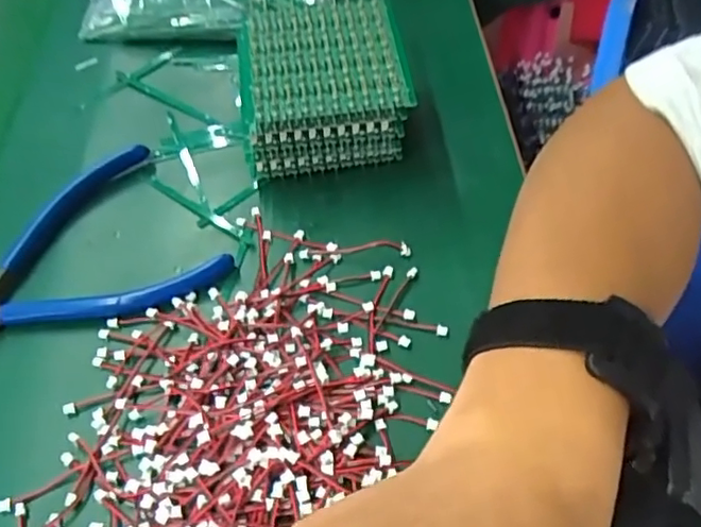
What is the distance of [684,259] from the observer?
264 mm

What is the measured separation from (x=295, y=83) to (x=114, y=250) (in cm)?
12.8

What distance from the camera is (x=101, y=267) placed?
1.081 feet

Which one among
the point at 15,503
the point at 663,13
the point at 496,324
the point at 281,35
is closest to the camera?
the point at 496,324

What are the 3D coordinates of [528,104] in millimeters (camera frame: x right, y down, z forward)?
(205, -182, 728)

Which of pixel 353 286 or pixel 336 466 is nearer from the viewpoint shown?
pixel 336 466

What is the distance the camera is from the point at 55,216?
0.350m

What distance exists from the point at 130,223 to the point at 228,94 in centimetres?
12.0

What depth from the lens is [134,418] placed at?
0.899 ft

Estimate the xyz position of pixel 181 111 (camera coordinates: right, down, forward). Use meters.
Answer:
(-0.105, -0.095, 0.400)

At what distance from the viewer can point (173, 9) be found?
43.8cm

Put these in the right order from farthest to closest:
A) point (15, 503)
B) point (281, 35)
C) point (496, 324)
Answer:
point (281, 35) > point (15, 503) > point (496, 324)

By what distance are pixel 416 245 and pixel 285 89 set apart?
0.339 feet

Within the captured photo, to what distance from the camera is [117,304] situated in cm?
30.3

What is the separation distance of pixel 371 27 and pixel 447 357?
7.31 inches

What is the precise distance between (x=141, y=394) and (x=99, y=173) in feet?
0.468

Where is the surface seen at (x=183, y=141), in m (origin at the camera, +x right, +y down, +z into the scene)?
(-0.099, -0.072, 0.380)

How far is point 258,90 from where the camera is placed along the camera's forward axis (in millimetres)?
323

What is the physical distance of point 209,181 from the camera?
36.0 cm

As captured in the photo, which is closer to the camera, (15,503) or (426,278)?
(15,503)

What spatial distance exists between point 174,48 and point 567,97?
1.585ft

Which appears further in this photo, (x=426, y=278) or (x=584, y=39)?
(x=584, y=39)

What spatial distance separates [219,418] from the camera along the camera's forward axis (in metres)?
0.260
